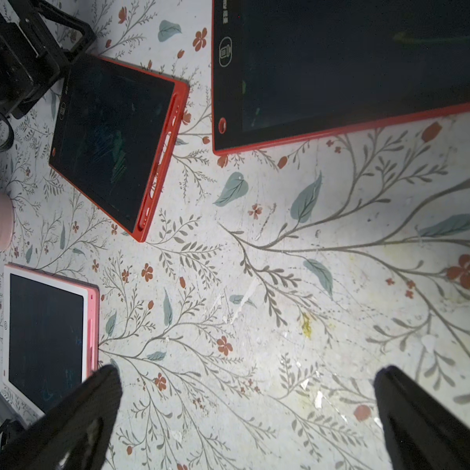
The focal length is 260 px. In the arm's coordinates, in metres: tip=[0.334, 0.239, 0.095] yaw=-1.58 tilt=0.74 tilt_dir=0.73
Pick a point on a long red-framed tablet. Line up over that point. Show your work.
Long red-framed tablet: at (417, 61)
Going straight down, the gripper lands at: (322, 324)
Gap right in the picture ≈ 0.054 m
Gap up in the picture ≈ 0.136 m
Picture right, in the arm's axes = (cos(yaw), sin(yaw)) = (cos(-1.58), sin(-1.58)) = (-0.009, -1.000)
Picture up, in the arm's axes = (-sin(yaw), cos(yaw)) = (1.000, -0.009)
Move = gap right × picture right + gap up × picture up = 0.054 × (-0.009, -1.000) + 0.136 × (1.000, -0.009) = (0.136, -0.055) m
Goal = tip + move = (0.334, 0.239) + (0.136, -0.055) = (0.470, 0.184) m
Length of the move = √(0.136² + (-0.055)²) = 0.147 m
Lined up to begin with (within 0.02 m)? 0.147 ≥ 0.02, so no
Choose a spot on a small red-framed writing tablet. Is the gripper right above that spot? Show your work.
Small red-framed writing tablet: at (115, 141)
Going straight down, the gripper lands at: (322, 324)
Gap right in the picture ≈ -0.216 m
Gap up in the picture ≈ 0.146 m
Picture right, in the arm's axes = (cos(yaw), sin(yaw)) = (cos(-1.58), sin(-1.58)) = (-0.009, -1.000)
Picture up, in the arm's axes = (-sin(yaw), cos(yaw)) = (1.000, -0.009)
Move = gap right × picture right + gap up × picture up = -0.216 × (-0.009, -1.000) + 0.146 × (1.000, -0.009) = (0.148, 0.215) m
Goal = tip + move = (0.334, 0.239) + (0.148, 0.215) = (0.482, 0.454) m
Length of the move = √(0.148² + 0.215²) = 0.261 m
Lined up (within 0.02 m)? 0.261 ≥ 0.02, so no
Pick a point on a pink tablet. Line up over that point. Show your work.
Pink tablet: at (47, 329)
Going straight down, the gripper lands at: (322, 324)
Gap right in the picture ≈ -0.373 m
Gap up in the picture ≈ -0.062 m
Picture right, in the arm's axes = (cos(yaw), sin(yaw)) = (cos(-1.58), sin(-1.58)) = (-0.009, -1.000)
Picture up, in the arm's axes = (-sin(yaw), cos(yaw)) = (1.000, -0.009)
Move = gap right × picture right + gap up × picture up = -0.373 × (-0.009, -1.000) + (-0.062) × (1.000, -0.009) = (-0.059, 0.374) m
Goal = tip + move = (0.334, 0.239) + (-0.059, 0.374) = (0.275, 0.613) m
Length of the move = √((-0.059)² + 0.374²) = 0.379 m
Lined up to begin with (within 0.02 m)? 0.379 ≥ 0.02, so no
